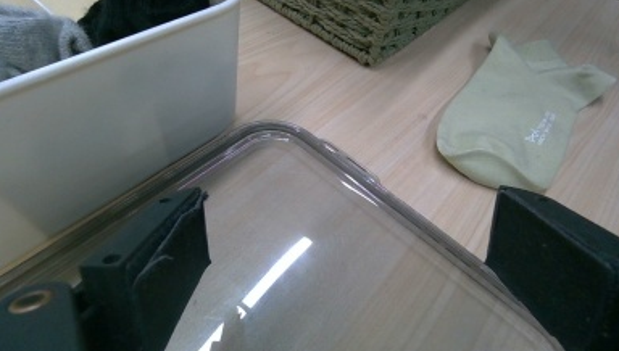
nearer the camera? the spot at (519, 332) or the spot at (529, 287)
Answer: The spot at (529, 287).
What's the camera depth reading for the spot at (355, 242)?
Answer: 16.6 cm.
quick q: the spot at (423, 202) farther from cam than the spot at (552, 263)? Write 1 for yes and 0 for no.
Answer: 1
